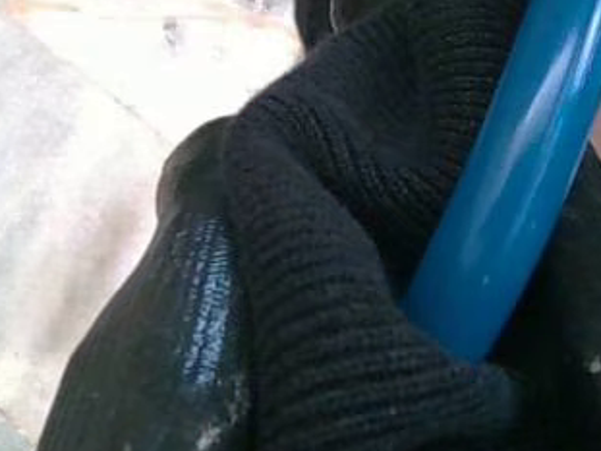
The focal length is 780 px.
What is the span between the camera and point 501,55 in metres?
0.071

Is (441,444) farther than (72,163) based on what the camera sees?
No

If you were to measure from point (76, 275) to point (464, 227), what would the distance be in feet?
2.555

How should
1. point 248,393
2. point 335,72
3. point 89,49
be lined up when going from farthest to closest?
point 89,49
point 335,72
point 248,393

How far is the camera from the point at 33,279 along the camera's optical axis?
794 millimetres

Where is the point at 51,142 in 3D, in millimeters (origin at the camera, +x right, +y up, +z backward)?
(-273, 91, -849)

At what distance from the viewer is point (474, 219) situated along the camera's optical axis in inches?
2.52

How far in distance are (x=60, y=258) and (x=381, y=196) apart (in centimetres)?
78.0

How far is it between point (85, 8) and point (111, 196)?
244 millimetres

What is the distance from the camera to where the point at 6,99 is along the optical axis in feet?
2.806

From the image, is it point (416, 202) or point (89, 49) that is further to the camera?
point (89, 49)

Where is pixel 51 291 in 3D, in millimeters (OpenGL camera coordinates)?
(-250, -64, -792)

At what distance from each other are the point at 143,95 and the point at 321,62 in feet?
2.756

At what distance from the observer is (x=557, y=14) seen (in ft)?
0.203

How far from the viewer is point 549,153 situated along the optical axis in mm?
61

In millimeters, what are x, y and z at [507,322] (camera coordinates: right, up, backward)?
(17, -8, -65)

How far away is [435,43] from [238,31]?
2.955 feet

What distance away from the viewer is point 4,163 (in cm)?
83.0

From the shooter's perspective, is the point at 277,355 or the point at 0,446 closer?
the point at 277,355

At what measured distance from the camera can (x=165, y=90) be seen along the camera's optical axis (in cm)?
89.6

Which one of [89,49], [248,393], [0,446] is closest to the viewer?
[248,393]

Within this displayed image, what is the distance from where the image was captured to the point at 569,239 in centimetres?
6.4
